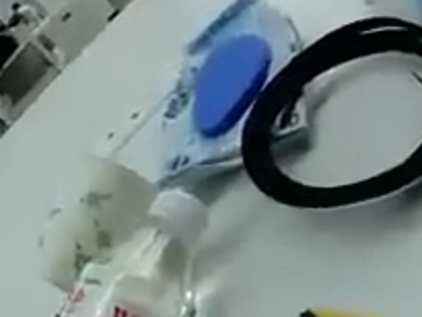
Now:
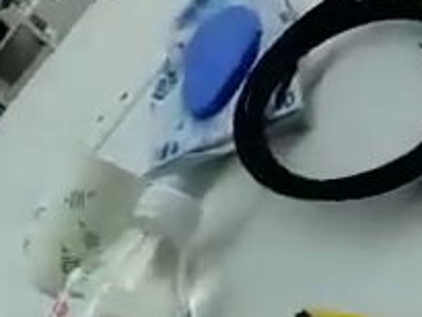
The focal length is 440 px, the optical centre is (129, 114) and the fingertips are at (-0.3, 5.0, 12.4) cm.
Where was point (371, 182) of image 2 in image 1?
[365, 189]
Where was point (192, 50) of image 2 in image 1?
[204, 73]
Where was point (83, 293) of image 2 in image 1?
[99, 280]
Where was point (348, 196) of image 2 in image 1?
[345, 201]
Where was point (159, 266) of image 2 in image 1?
[168, 264]
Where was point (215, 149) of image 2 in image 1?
[223, 162]
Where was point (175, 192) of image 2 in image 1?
[187, 196]
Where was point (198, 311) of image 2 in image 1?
[202, 306]
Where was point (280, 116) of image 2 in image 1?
[285, 134]
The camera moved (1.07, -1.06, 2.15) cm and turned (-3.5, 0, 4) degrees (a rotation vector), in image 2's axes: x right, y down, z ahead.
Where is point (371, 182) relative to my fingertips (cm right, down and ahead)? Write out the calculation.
In image 1: (365, 189)
Lens distortion: noticeable, but triangulation still works here
Without the rotation = (365, 189) rotated by (3.5, 0, -4) degrees = (367, 145)
Disparity in y = 145 - 182 = -37 px
Pixels from centre = 145 - 114 = 31 px
Depth = (focal length * move down - pixels from centre * move ahead) / disparity = (440 * (-1.06) - 31 * 2.15) / (-37) = (-466.4 - 66.65) / (-37) = -533.05 / (-37) = 14.4 cm
Right of the camera: about 9.0 cm
Down from the camera: about 2.5 cm
From the fingertips = (right, down, depth) - fingertips = (9.0, 2.5, 14.4) - (-0.3, 5.0, 12.4) = (9.3, -2.5, 2.0) cm
Between the fingers? no
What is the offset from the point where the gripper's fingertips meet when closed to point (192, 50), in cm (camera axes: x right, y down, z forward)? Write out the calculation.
In image 1: (204, 73)
Lens distortion: small
Without the rotation = (204, 73) rotated by (3.5, 0, -4) degrees = (201, 41)
Disparity in x = 201 - 192 = 9 px, too small to triangulate
Depth by eye: about 36.0 cm
Right of the camera: about 5.2 cm
Down from the camera: about -5.4 cm
From the fingertips = (right, down, depth) - fingertips = (5.2, -5.4, 36.0) - (-0.3, 5.0, 12.4) = (5.5, -10.4, 23.6) cm
Between the fingers? no
